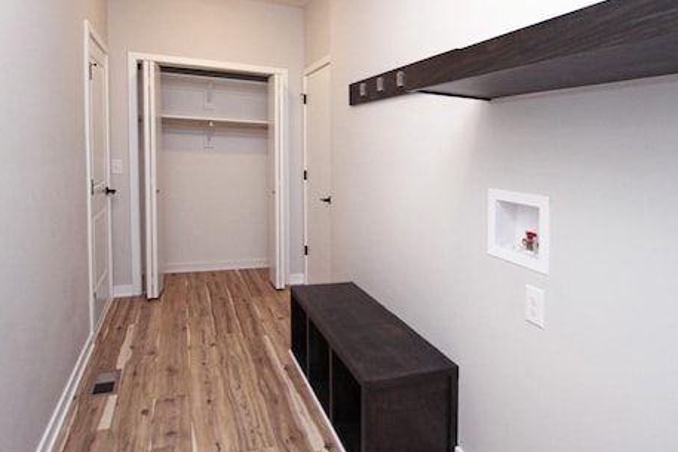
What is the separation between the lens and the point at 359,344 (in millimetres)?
2096

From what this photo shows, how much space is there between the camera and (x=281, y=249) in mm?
4456

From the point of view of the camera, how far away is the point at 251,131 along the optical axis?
199 inches

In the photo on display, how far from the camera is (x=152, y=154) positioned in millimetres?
4030

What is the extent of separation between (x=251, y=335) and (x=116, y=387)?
0.95 m

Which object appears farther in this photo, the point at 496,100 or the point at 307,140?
the point at 307,140

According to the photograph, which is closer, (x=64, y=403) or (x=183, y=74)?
(x=64, y=403)

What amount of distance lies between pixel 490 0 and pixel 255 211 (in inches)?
153

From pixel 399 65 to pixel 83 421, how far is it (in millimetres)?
2364

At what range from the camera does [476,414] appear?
186cm

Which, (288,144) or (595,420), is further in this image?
(288,144)

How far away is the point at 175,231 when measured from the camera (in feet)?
16.3

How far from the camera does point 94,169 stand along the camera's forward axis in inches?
129

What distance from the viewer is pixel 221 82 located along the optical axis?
4809mm

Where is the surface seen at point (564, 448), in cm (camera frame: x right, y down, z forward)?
(70, 69, 144)

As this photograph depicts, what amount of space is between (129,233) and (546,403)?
12.1 ft

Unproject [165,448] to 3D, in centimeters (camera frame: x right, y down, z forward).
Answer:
(-76, 97, 212)

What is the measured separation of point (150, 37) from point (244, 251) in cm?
235

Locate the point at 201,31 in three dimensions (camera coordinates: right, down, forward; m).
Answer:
(-1.26, -1.78, 4.15)

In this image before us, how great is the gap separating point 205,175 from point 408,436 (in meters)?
3.76

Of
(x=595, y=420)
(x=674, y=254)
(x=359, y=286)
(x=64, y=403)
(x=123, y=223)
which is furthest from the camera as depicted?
(x=123, y=223)

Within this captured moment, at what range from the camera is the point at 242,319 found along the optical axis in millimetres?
3701

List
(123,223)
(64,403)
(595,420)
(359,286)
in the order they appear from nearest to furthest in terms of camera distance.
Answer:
(595,420) < (64,403) < (359,286) < (123,223)
